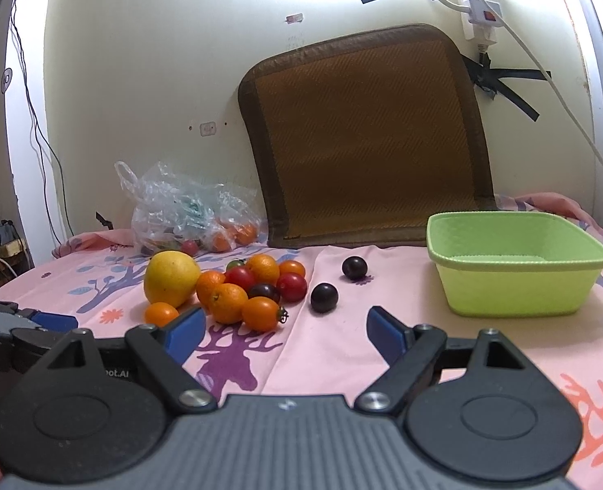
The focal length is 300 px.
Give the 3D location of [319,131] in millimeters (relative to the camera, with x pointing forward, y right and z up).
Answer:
(457, 29, 179)

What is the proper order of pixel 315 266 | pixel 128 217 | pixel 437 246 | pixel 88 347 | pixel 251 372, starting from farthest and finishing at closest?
pixel 128 217 > pixel 315 266 > pixel 437 246 > pixel 251 372 > pixel 88 347

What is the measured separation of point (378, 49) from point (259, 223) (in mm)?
356

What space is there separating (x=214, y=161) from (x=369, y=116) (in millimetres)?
288

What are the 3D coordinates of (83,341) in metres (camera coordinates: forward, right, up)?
(0.069, -0.063, -0.029)

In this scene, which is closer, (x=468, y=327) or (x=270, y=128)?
(x=468, y=327)

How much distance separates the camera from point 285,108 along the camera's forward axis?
458mm

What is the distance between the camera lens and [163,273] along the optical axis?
27.0 centimetres

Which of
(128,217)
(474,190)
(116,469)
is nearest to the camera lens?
(116,469)

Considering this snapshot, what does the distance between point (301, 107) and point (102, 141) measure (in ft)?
1.592

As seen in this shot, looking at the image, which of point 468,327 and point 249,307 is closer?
point 468,327

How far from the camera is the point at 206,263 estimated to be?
434 mm

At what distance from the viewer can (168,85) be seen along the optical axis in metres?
0.498

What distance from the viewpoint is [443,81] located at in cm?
38.0

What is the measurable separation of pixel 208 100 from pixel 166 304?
402mm

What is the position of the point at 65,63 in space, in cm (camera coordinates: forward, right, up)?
(52.4, -63.4, 49.5)

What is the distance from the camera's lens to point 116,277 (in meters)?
0.405

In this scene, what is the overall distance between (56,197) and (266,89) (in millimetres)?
698

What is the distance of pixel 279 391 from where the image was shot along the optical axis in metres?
0.170

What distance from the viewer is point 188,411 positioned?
0.173 feet

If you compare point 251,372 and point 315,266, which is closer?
point 251,372

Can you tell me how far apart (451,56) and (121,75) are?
0.655 metres

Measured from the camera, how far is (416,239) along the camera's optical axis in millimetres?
411
